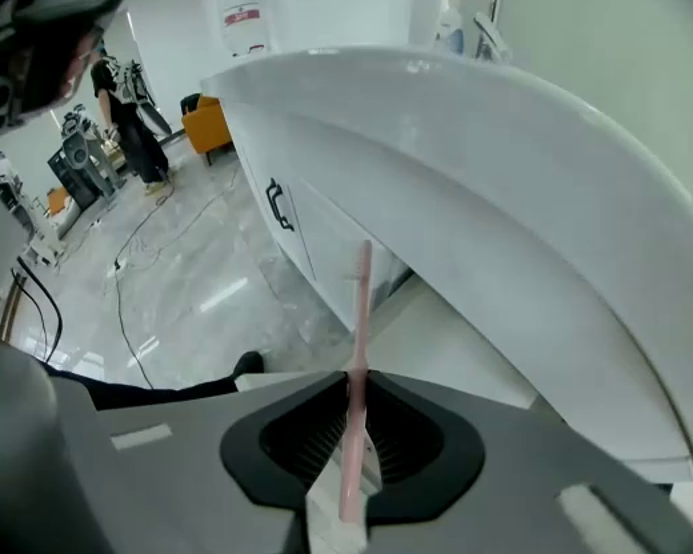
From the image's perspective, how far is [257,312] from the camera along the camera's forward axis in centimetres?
86.5

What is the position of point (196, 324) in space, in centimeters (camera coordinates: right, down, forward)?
(-73.0, 22.8, 85.3)

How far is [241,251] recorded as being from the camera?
1053 millimetres

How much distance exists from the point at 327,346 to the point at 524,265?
75.9 cm

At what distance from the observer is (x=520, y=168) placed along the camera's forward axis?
55 millimetres

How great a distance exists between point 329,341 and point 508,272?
2.443 ft

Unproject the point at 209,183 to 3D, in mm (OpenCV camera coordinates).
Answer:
(-1198, -809, 1494)

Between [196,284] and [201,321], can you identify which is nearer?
[201,321]

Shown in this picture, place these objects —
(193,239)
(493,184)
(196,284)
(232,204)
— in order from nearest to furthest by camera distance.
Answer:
(493,184) → (196,284) → (193,239) → (232,204)

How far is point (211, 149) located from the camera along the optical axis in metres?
1.647

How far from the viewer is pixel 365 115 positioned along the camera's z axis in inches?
3.98

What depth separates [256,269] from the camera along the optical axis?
98.0 cm

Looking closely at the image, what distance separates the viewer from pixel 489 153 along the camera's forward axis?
0.061 meters

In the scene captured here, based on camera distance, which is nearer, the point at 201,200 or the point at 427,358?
the point at 427,358

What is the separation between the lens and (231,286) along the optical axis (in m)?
0.940

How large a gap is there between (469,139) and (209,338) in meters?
1.069

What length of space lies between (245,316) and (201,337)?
24.9cm

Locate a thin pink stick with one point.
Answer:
(361, 314)
